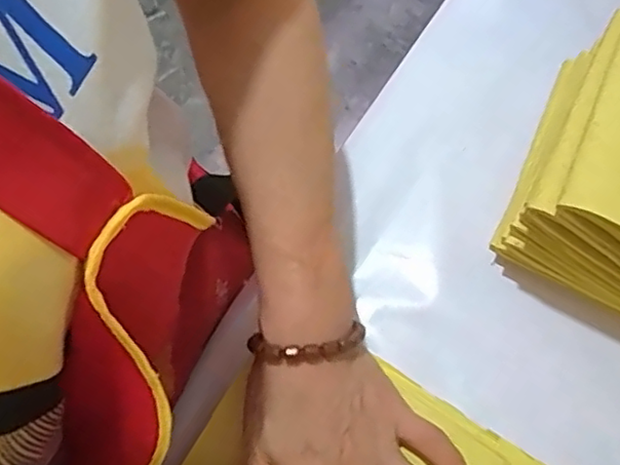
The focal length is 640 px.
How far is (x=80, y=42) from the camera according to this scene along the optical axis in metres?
0.170

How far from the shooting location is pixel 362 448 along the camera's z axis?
1.073 ft

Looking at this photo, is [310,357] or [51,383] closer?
[51,383]

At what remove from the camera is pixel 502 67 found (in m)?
0.473

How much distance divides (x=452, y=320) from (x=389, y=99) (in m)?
0.164

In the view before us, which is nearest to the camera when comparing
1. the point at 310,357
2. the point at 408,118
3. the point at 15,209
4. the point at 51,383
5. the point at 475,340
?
the point at 15,209

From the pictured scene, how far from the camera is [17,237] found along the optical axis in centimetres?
16.3

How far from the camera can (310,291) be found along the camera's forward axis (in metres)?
0.319

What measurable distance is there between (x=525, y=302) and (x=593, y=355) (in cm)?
5.2

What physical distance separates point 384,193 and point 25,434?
290 millimetres

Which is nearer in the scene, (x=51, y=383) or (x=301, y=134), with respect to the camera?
(x=51, y=383)

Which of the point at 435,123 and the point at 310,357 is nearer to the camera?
the point at 310,357

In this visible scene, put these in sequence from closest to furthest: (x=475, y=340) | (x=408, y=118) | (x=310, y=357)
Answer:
(x=310, y=357) → (x=475, y=340) → (x=408, y=118)

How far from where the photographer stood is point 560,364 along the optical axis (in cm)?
39.7

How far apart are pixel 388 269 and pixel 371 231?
29 mm

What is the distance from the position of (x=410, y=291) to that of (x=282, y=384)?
0.427 feet

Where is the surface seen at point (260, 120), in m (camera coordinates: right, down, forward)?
(-0.025, -0.057, 0.321)

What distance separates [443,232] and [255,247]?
15.9 cm

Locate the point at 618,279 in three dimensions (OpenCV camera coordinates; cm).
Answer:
(17.5, 2.7, 35.3)

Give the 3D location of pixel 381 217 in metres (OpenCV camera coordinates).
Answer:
(0.049, -0.011, 0.433)

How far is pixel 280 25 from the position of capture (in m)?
0.308

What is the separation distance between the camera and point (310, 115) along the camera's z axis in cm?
33.0

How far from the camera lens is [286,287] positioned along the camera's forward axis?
0.319 metres
